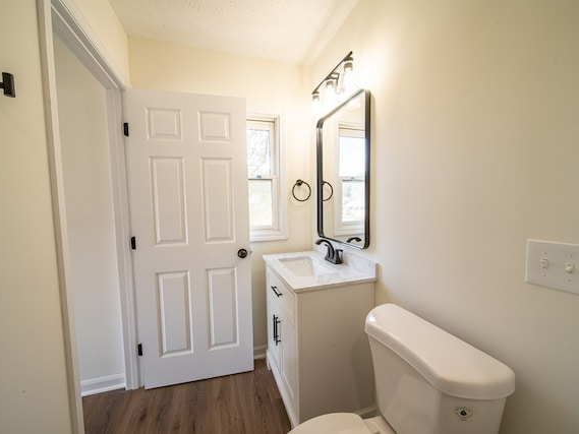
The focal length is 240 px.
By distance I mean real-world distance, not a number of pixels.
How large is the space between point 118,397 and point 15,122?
1.81m

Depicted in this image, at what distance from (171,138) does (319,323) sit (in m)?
1.47

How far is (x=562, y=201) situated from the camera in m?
0.65

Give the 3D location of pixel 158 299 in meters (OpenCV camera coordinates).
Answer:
(-0.91, 0.57, 1.68)

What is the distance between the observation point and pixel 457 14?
0.88m

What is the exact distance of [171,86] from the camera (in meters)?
1.77

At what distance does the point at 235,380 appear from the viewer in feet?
5.86

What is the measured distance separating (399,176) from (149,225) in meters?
1.55

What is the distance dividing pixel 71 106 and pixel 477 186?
2195 mm

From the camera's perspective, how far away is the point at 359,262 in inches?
59.2

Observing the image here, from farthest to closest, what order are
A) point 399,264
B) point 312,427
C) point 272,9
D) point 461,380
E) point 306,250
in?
point 306,250
point 272,9
point 399,264
point 312,427
point 461,380

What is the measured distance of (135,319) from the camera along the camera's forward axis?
1.66 meters

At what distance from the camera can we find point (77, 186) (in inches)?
61.2

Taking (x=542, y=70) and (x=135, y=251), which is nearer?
(x=542, y=70)

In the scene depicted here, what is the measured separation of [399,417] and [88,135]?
2.17 meters

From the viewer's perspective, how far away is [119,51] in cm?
151

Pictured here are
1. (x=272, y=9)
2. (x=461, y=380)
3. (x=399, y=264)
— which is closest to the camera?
(x=461, y=380)

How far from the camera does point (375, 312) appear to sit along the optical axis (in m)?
1.00

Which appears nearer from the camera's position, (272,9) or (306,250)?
(272,9)

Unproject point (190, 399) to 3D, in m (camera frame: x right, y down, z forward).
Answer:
(-0.65, 1.21, 1.61)

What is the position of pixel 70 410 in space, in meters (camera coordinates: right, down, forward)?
(-0.77, 0.68, 0.86)

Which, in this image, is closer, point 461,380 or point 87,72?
point 461,380

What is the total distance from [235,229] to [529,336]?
1.56 metres
